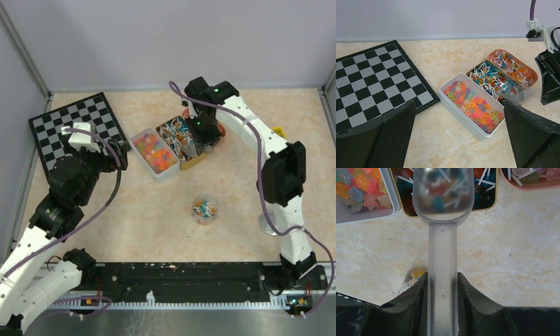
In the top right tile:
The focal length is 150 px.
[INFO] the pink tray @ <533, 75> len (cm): 18.7
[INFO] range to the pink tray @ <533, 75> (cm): 53.9
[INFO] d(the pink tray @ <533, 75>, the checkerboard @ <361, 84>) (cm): 56.6
